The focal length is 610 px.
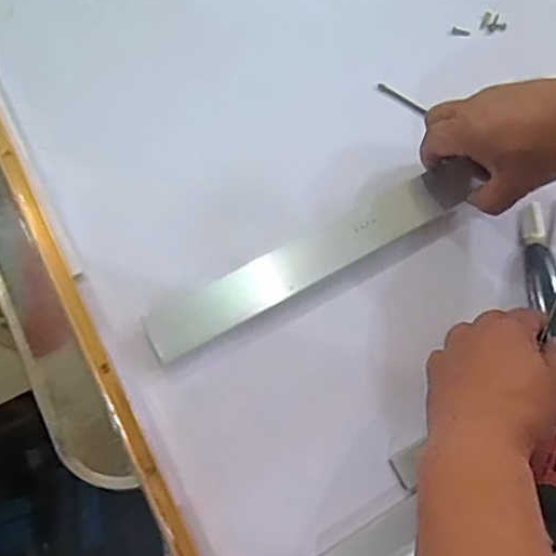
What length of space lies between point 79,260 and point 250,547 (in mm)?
267

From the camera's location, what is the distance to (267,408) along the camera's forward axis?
0.499 meters

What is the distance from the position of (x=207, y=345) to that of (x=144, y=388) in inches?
2.32

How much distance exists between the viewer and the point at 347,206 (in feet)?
1.775

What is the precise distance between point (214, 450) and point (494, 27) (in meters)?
0.489

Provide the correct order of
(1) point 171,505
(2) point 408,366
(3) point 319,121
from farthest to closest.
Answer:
(3) point 319,121 → (2) point 408,366 → (1) point 171,505

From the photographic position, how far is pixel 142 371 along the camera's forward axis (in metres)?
0.491

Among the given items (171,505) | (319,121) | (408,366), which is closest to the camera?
(171,505)

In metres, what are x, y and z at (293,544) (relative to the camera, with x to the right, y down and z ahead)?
(0.012, 0.198, 0.460)

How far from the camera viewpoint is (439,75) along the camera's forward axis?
0.594 metres

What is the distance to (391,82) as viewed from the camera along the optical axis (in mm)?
584

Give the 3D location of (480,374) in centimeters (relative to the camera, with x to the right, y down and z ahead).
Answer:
(13.0, 6.2, 38.8)

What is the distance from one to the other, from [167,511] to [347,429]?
0.150 metres

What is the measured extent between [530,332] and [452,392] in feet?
0.236

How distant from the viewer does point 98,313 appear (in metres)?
0.508

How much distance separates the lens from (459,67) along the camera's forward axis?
1.967 feet

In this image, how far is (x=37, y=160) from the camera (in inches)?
21.70

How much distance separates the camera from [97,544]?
869mm

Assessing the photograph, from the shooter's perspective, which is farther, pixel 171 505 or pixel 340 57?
pixel 340 57

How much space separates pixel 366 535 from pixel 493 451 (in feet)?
0.513

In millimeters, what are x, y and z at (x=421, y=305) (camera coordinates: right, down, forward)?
(124, 24, 522)

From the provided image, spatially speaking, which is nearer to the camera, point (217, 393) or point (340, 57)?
point (217, 393)

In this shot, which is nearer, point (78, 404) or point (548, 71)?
point (78, 404)
